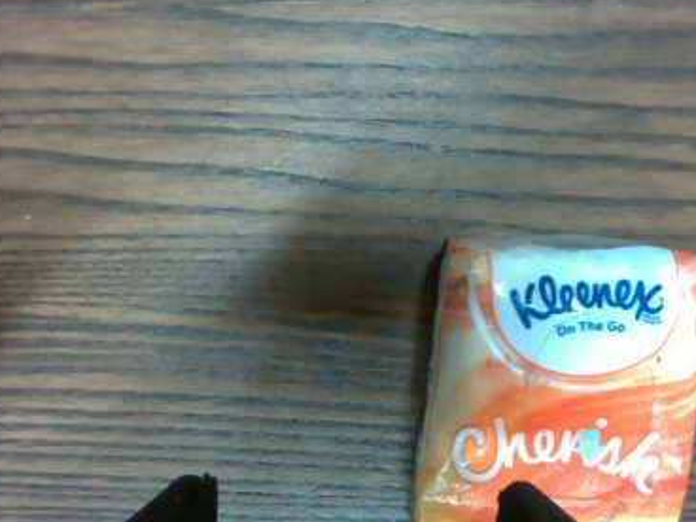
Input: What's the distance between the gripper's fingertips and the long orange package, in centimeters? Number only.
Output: 4.9
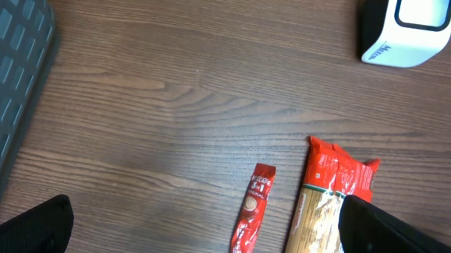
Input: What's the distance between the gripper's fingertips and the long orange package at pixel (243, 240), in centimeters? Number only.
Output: 24.3
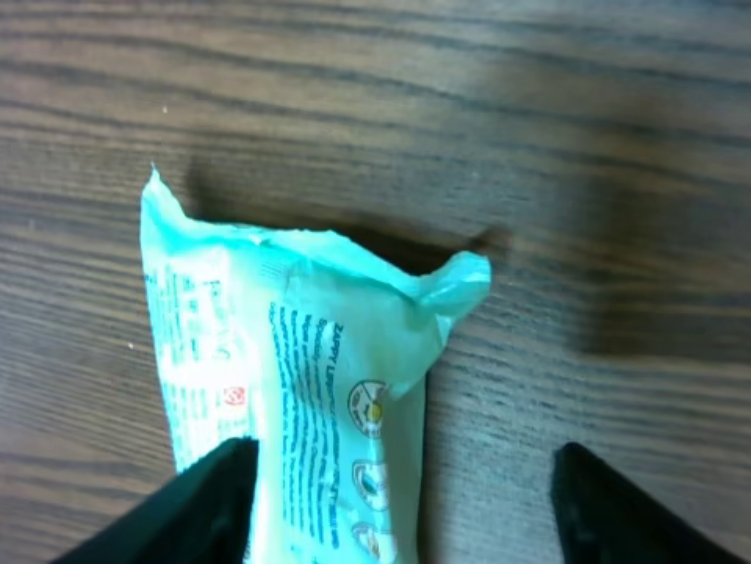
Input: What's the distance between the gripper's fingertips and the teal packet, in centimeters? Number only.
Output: 3.3
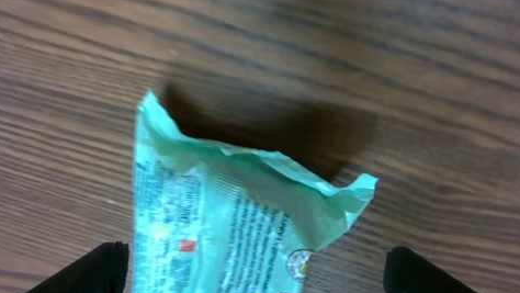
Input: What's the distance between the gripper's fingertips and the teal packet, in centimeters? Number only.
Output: 2.2
